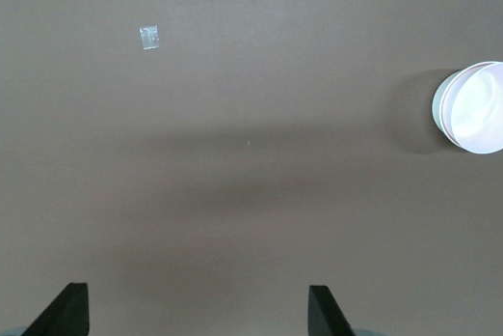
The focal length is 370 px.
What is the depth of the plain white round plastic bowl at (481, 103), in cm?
50.6
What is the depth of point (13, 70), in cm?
53.9
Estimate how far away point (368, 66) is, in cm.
52.1
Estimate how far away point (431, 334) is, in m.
0.62
